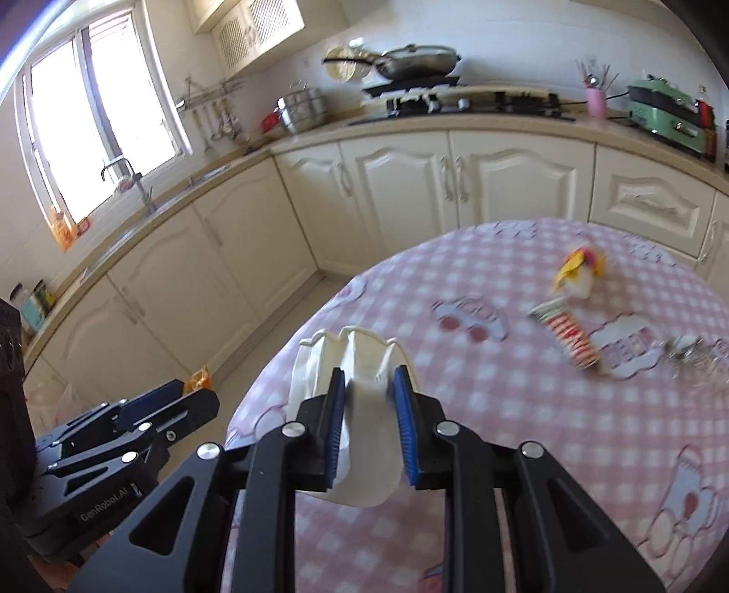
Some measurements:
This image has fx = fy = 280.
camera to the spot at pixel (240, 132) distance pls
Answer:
The spot at pixel (240, 132) is at a depth of 1402 mm.
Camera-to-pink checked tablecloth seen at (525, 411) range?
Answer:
The distance from the camera to the pink checked tablecloth seen at (525, 411) comes out to 156 mm.
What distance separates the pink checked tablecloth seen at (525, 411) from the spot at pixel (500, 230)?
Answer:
The direct distance between the pink checked tablecloth seen at (525, 411) and the spot at pixel (500, 230) works out to 226 mm.
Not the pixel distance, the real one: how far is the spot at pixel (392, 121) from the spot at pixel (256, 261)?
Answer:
The spot at pixel (392, 121) and the spot at pixel (256, 261) are 843 mm apart.
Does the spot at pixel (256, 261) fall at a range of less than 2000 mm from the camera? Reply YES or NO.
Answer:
YES.
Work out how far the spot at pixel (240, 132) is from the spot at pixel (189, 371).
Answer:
The Euclidean distance from the spot at pixel (240, 132) to the spot at pixel (189, 371) measures 1438 mm.
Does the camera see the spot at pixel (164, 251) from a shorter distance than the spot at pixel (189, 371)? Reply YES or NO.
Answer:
YES.
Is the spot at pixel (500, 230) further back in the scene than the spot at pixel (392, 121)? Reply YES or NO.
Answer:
NO.
